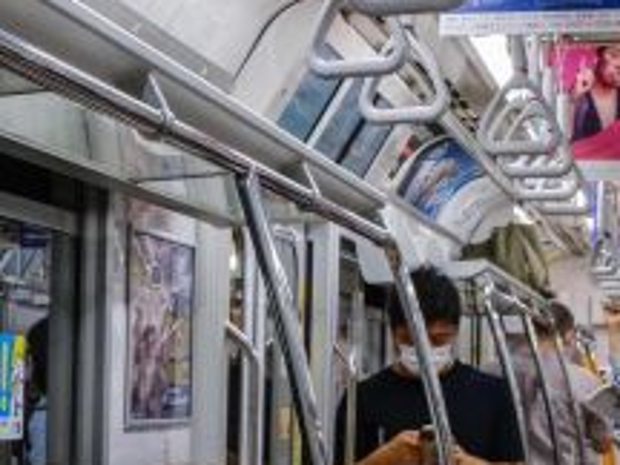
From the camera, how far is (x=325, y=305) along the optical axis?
623 centimetres

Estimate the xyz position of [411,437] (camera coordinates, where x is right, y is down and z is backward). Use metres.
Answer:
(0.31, 0.64, -4.73)

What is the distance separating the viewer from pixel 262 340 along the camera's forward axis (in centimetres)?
566

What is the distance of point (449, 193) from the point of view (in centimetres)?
925

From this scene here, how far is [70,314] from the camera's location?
4.46 meters

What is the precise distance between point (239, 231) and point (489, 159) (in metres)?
1.64

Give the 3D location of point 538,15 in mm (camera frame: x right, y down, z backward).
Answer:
(710, -682, -5012)

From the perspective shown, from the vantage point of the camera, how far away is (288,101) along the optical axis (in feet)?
18.9

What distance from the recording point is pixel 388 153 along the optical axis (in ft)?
25.0

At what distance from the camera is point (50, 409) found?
14.2 ft

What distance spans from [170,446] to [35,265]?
0.97 metres

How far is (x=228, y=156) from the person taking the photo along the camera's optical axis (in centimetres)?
284

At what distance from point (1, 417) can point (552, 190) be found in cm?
511

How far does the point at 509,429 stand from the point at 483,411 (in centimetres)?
11

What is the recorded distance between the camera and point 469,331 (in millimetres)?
10206

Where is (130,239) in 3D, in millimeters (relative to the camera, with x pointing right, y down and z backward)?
(-557, 20, -4665)

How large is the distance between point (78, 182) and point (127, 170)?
380mm
